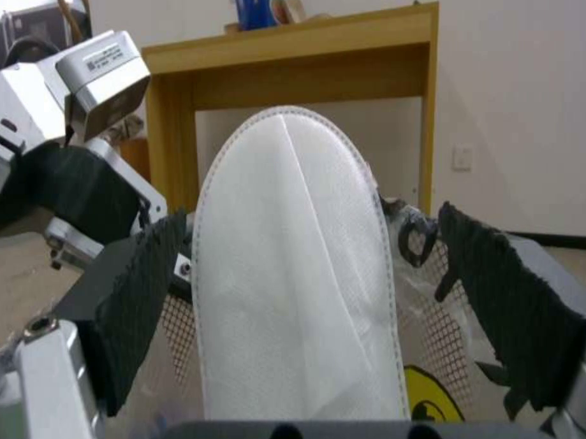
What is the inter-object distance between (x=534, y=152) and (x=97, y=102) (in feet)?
5.786

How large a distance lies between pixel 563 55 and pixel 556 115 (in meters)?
0.188

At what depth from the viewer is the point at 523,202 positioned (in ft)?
4.801

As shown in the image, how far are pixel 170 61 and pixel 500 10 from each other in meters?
1.457

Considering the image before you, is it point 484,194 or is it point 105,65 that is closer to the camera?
point 105,65

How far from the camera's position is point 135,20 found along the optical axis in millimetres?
1794

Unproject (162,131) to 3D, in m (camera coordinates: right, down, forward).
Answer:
(-0.611, -0.310, 1.437)

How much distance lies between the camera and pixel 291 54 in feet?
4.279

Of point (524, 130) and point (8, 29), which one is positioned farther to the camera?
point (8, 29)

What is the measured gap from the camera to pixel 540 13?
1348 millimetres

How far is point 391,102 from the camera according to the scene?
5.290 ft

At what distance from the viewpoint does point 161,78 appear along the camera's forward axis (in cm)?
137.2

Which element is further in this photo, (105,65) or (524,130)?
(524,130)

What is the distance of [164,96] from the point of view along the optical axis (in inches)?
55.99

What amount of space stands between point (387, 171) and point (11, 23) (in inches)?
92.69

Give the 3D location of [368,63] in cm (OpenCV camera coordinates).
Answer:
(36.7, -57.2, 150.6)

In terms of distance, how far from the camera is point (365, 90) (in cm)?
154.5
